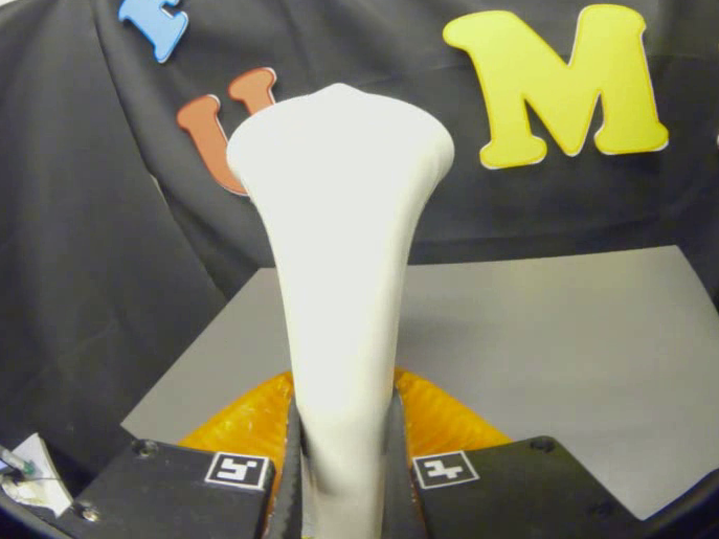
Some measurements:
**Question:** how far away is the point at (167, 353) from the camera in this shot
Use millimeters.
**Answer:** 793

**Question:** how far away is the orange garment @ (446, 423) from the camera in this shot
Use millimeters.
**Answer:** 97

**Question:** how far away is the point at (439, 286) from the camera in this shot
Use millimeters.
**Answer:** 346

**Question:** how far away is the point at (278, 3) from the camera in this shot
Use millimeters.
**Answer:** 382

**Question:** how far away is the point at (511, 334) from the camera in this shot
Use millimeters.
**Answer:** 259

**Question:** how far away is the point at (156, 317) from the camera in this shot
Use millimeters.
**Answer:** 763

